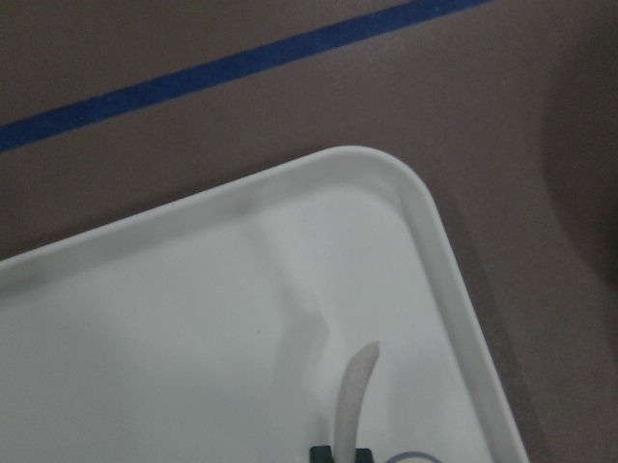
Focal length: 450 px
### Estimate depth: the point at <449, 139>.
A: 10.9 centimeters B: 6.0 centimeters C: 36.2 centimeters D: 19.9 centimeters
D

### If I'm looking through this camera, how far away is the point at <495, 343>?
A: 19.4 centimeters B: 9.7 centimeters C: 4.8 centimeters D: 38.9 centimeters
A

### Estimate the distance that separates the point at <284, 78> and the point at <495, 343>.
A: 14.8 centimeters B: 10.2 centimeters C: 30.8 centimeters D: 21.3 centimeters
A

### What distance is there between the point at <613, 29> and the point at <449, 139>?
A: 5.8 centimeters B: 10.0 centimeters
B

### Work out how far the point at <613, 29> is from the camera's viewpoint.
A: 21.1 centimeters B: 42.0 centimeters
A

